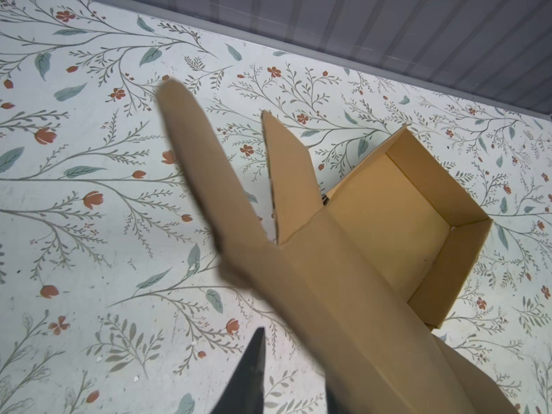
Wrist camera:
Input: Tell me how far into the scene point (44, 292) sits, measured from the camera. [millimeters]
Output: ~196 millimeters
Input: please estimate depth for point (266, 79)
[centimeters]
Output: ~31.4 centimeters
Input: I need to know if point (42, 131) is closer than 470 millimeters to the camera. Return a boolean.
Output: True
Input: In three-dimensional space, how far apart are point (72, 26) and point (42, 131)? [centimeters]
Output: ~12.9 centimeters
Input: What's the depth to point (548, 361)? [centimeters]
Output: ~26.6 centimeters
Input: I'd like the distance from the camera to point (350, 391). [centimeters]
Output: ~6.3 centimeters
